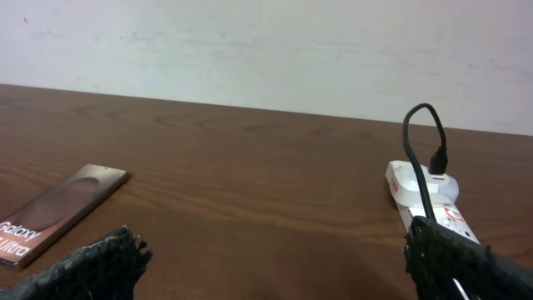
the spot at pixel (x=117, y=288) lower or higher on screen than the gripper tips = lower
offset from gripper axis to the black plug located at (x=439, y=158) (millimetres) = right: 213; down: 76
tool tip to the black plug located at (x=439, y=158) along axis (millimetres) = 223
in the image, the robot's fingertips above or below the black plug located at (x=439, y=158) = below
